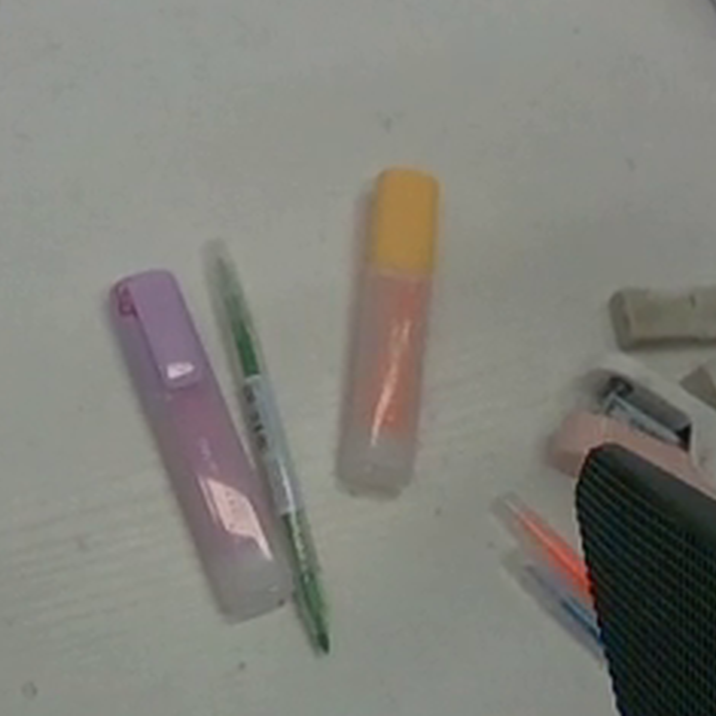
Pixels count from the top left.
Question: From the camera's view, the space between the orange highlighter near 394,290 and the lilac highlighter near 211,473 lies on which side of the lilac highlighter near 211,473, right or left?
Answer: Right

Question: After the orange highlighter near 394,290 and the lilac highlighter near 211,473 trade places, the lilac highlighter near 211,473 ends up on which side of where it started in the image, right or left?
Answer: Right

